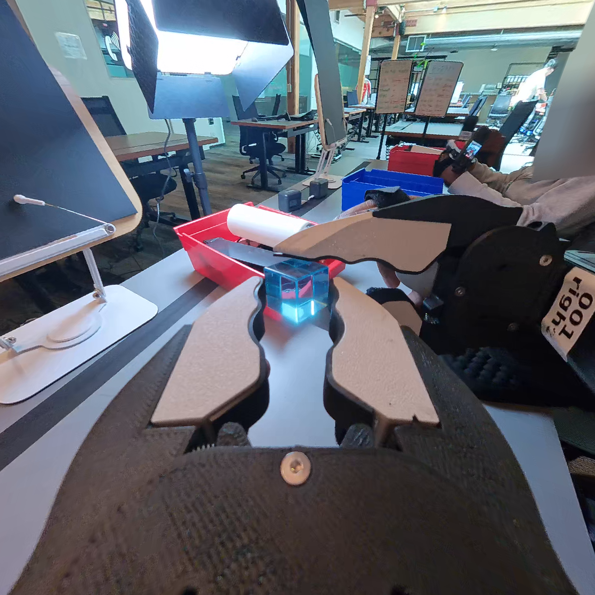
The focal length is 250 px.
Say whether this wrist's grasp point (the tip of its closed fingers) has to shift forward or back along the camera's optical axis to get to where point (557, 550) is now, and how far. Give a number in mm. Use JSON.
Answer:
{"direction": "forward", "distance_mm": 82}

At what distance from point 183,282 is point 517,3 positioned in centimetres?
684.2

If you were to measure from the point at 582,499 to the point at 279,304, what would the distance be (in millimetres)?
407

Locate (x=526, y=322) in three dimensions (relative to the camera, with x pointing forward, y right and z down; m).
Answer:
(0.143, 0.132, 0.014)

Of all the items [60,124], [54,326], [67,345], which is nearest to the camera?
[60,124]

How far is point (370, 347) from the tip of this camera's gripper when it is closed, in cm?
7.0

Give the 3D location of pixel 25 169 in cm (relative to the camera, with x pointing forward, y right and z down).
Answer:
(31.0, -33.8, -15.9)

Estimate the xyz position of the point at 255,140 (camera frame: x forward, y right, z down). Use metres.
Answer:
(3.266, -0.545, -2.058)

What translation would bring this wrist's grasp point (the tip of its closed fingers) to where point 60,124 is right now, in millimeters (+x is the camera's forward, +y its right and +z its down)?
(194, -320, -225)

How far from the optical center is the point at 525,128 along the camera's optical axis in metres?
4.410

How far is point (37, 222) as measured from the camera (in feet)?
1.040

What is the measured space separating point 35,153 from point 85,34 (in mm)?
5135

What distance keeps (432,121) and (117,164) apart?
3.577m

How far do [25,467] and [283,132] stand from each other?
3564mm

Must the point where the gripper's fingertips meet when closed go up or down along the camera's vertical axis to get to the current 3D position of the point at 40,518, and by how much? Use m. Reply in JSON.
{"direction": "down", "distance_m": 0.221}

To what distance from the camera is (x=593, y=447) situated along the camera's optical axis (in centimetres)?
34.3

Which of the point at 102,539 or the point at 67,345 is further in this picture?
the point at 67,345

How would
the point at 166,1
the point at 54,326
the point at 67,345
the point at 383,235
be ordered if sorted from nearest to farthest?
the point at 383,235
the point at 166,1
the point at 67,345
the point at 54,326

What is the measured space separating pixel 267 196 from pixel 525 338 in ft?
10.947

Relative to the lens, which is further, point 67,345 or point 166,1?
point 67,345

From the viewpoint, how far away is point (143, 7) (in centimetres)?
29.3

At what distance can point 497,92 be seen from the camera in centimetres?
447.0

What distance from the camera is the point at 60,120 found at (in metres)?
0.338

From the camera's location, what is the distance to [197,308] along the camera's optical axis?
1.557 feet

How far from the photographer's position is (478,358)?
0.363 m

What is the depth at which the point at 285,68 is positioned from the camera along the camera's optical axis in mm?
4719

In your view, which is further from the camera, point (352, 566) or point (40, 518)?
point (40, 518)
